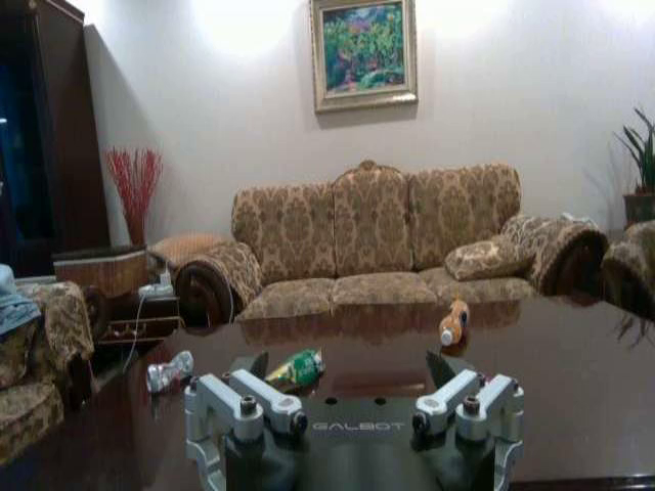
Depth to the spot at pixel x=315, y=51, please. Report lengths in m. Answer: 2.54 m
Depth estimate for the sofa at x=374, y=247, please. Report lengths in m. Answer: 2.31 m
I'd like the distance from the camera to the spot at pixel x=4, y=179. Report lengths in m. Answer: 2.35 m
